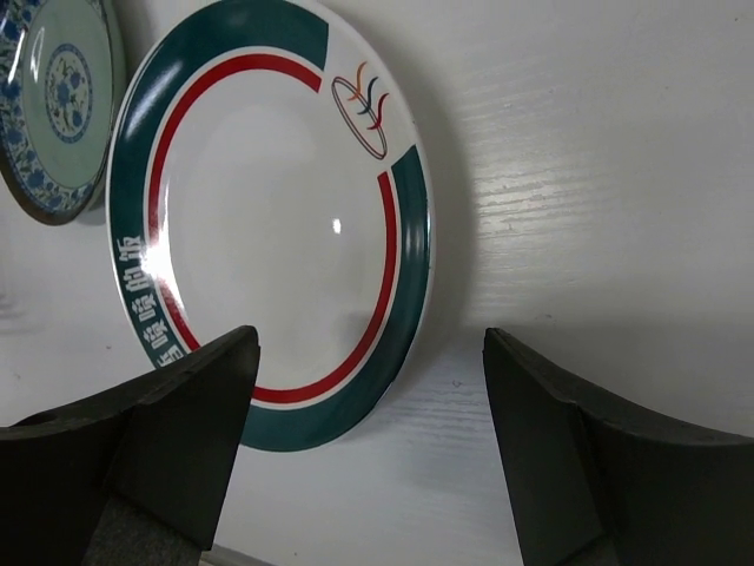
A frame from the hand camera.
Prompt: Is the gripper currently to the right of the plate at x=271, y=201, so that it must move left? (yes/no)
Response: Yes

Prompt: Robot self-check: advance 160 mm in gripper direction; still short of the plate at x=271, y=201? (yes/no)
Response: No

